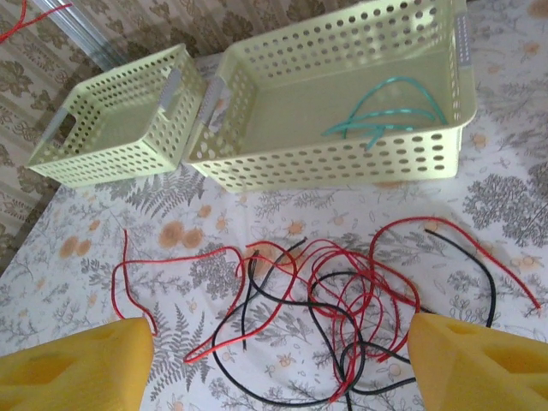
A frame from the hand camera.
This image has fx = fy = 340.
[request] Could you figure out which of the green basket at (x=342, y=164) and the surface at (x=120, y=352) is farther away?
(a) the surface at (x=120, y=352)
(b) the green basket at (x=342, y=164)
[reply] b
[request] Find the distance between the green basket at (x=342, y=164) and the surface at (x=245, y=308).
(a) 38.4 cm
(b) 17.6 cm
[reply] b
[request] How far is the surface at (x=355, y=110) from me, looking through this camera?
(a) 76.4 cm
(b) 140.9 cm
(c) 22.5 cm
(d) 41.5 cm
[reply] d
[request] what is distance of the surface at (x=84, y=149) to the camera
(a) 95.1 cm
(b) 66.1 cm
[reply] b
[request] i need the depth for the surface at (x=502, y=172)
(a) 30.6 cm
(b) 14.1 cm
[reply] a
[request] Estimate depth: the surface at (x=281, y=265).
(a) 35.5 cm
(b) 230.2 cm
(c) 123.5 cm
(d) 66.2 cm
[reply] a
